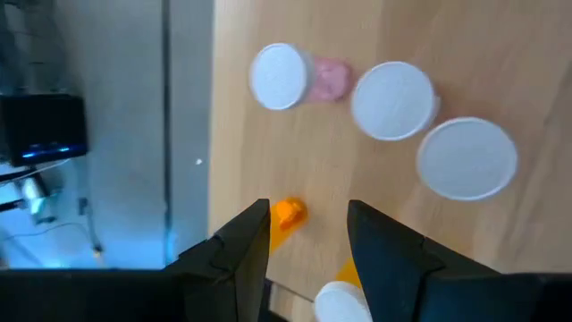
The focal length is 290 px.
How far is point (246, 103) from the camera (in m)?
0.20
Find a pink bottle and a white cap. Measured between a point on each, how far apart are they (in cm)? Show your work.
Pink bottle: at (297, 79), depth ≈ 11.2 cm
White cap: at (467, 156), depth ≈ 8.8 cm
Offset across the image ≈ 6.0 cm
Depth offset = 11.2 - 8.8 = 2.4 cm
Total distance = sqrt(offset across the image^2 + depth offset^2) = sqrt(6.0^2 + 2.4^2) = 6.5 cm
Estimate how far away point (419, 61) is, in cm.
14.1
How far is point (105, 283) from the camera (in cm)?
3.4
